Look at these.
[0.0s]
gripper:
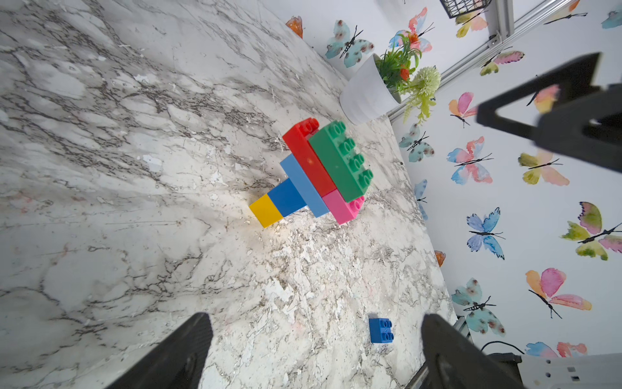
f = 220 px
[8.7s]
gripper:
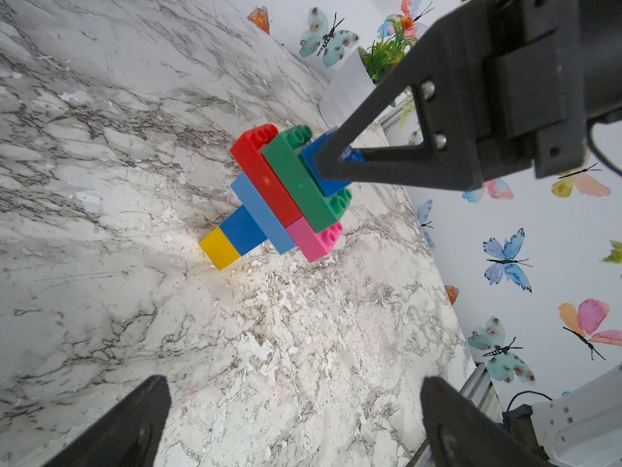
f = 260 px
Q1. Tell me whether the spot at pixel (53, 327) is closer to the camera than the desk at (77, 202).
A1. Yes

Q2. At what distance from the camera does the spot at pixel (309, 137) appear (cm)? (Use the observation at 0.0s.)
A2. About 18.2 cm

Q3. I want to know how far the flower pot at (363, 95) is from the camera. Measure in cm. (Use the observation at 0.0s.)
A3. About 50.3 cm

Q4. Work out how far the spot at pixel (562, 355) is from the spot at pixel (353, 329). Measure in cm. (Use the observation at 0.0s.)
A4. About 64.4 cm

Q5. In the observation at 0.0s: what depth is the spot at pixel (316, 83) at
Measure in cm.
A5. About 49.5 cm

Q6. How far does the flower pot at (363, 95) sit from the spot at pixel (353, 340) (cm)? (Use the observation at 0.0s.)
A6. About 45.8 cm

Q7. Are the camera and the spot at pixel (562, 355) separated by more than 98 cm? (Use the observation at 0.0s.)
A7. No

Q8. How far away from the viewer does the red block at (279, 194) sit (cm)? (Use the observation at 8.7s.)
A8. About 17.3 cm

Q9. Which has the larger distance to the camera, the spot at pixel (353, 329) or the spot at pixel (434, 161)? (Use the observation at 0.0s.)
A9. The spot at pixel (434, 161)

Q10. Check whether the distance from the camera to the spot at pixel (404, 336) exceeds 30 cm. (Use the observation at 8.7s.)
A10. Yes

